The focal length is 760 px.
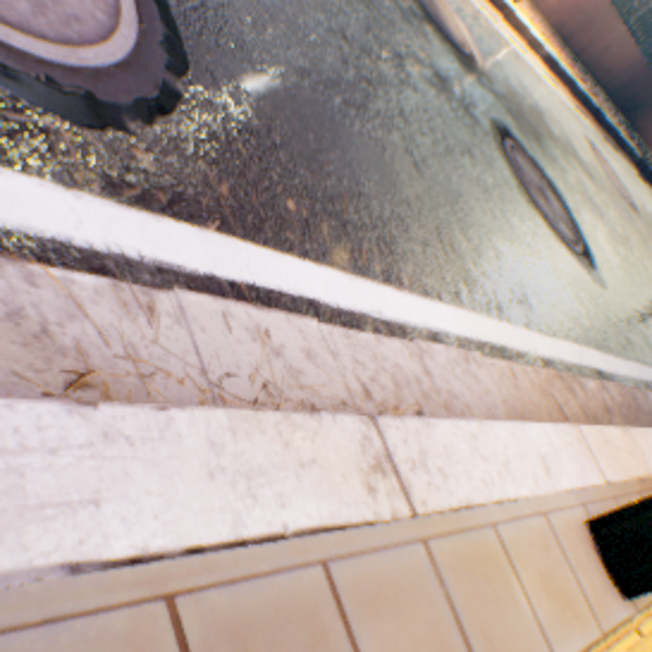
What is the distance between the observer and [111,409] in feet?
3.35

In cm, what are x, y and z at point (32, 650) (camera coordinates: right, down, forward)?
(-31, 34, 75)

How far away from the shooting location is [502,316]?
3530mm

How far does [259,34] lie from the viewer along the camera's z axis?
2959 mm

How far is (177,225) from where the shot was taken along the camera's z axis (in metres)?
1.81

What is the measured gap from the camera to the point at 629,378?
500 centimetres

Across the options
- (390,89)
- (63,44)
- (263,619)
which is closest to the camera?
(263,619)

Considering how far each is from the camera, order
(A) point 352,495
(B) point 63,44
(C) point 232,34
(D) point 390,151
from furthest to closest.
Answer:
(D) point 390,151
(C) point 232,34
(B) point 63,44
(A) point 352,495

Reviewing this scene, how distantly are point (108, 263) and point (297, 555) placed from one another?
718mm

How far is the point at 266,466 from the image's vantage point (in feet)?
4.03

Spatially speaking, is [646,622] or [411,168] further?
[411,168]

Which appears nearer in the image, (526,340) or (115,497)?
(115,497)

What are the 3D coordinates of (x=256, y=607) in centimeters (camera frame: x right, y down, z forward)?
(-10, 39, 104)

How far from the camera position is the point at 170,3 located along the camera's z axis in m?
2.46

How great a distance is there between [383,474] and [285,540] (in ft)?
1.27

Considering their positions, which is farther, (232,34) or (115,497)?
(232,34)

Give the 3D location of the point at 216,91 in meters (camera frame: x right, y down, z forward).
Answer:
(-0.35, -0.72, 2.38)

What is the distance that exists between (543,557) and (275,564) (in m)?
1.02

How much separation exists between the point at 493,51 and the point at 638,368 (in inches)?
174

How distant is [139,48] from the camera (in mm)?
2126

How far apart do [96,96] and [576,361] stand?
3083mm

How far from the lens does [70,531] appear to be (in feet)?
2.85

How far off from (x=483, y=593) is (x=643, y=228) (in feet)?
35.1
